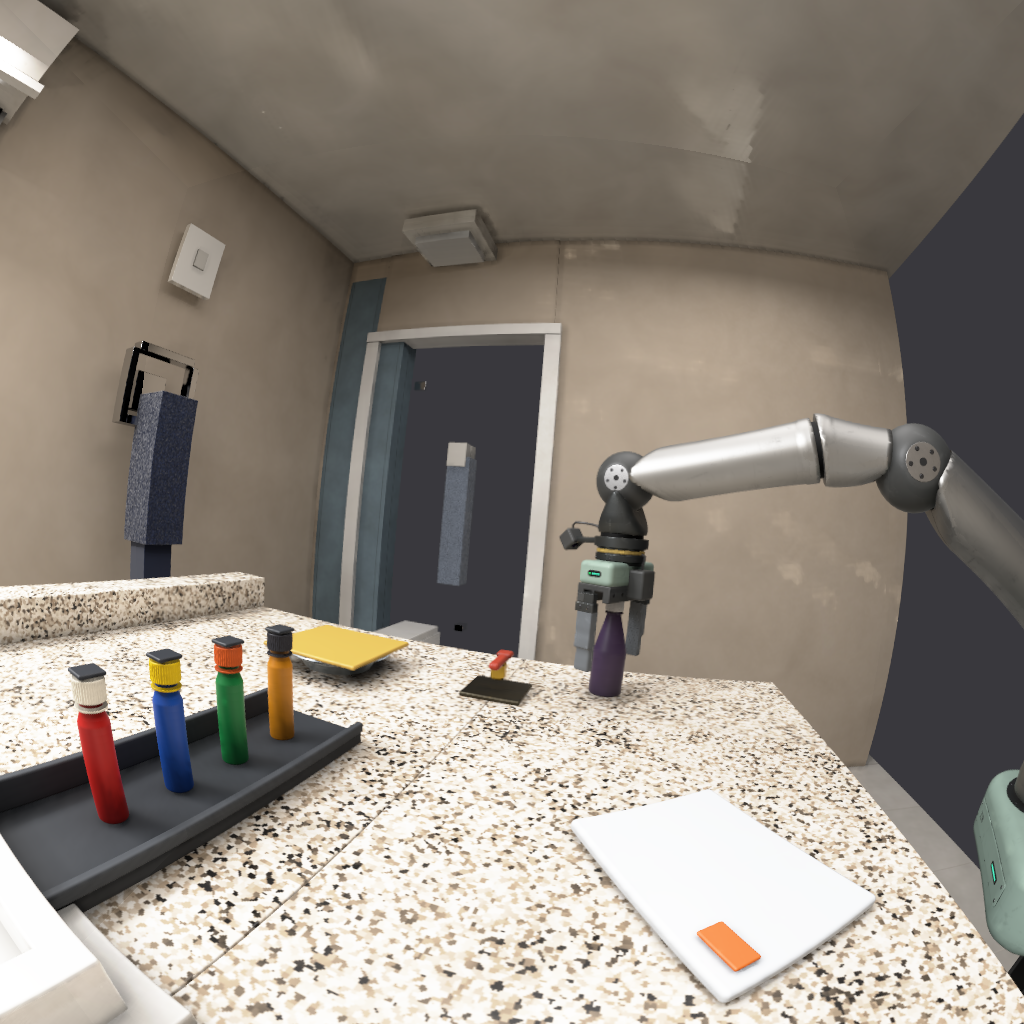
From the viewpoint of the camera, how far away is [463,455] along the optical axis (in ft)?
7.864

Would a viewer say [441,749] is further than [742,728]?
No

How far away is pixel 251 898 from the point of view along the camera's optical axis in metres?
0.171

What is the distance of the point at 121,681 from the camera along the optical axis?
15.14 inches

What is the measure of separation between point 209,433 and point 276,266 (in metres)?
0.944

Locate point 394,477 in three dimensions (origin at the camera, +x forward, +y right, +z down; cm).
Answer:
(260.4, -65.2, -19.1)

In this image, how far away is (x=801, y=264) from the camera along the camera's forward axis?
2.006 m

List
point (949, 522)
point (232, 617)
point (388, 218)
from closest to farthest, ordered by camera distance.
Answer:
point (949, 522) → point (232, 617) → point (388, 218)

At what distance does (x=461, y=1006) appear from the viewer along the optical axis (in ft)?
0.424

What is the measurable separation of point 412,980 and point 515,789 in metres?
0.208

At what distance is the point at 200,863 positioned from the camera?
0.184 metres

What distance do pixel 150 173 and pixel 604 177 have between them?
6.345 feet

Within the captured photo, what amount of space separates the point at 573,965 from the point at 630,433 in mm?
2206

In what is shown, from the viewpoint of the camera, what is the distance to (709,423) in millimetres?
2121

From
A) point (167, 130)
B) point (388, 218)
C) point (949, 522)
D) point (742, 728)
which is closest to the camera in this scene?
point (949, 522)

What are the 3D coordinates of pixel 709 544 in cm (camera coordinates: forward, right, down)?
(210.0, 91.8, 15.1)

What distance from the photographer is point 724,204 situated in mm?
1777

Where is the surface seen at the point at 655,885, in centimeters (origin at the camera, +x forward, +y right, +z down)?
(21.2, 8.4, 21.8)

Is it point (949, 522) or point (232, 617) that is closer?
point (949, 522)

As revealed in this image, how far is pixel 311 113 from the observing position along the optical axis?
1344mm

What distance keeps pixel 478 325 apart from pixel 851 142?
6.582 ft

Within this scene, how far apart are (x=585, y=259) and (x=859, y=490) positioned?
1.842 m

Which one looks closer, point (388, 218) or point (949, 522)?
point (949, 522)
